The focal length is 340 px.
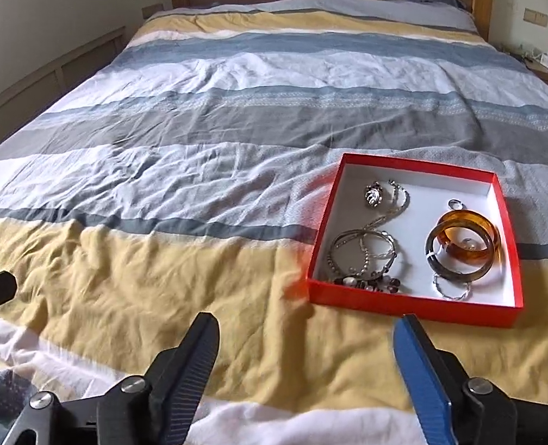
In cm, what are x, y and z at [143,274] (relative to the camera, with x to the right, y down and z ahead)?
(-14.5, 5.6, 34.9)

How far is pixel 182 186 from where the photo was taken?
1.520 ft

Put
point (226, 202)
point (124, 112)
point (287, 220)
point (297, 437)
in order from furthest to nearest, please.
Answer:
point (124, 112), point (226, 202), point (287, 220), point (297, 437)

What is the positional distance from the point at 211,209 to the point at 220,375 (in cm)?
21.5

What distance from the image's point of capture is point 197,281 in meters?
0.335

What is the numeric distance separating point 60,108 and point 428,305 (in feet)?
3.672

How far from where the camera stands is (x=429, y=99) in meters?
0.606

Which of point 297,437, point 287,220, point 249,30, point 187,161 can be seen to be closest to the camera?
point 297,437

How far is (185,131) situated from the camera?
0.586m

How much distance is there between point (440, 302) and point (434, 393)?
0.209 metres

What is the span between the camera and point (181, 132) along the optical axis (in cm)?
58.8

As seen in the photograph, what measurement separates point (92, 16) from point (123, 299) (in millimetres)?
2122

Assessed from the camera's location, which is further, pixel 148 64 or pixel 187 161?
pixel 148 64

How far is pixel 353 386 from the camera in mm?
245

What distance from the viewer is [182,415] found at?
75mm

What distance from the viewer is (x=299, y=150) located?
49.6 centimetres

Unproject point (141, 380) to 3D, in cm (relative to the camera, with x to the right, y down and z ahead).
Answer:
(-3.6, 4.1, 7.6)

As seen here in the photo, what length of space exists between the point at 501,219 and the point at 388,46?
890 millimetres

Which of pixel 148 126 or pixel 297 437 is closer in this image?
pixel 297 437

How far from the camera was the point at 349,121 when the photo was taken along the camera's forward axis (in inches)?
21.83

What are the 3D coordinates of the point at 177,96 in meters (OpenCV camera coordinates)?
(-0.235, -0.299, 0.743)

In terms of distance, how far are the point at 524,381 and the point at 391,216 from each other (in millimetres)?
239

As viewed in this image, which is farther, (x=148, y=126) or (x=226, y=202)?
(x=148, y=126)
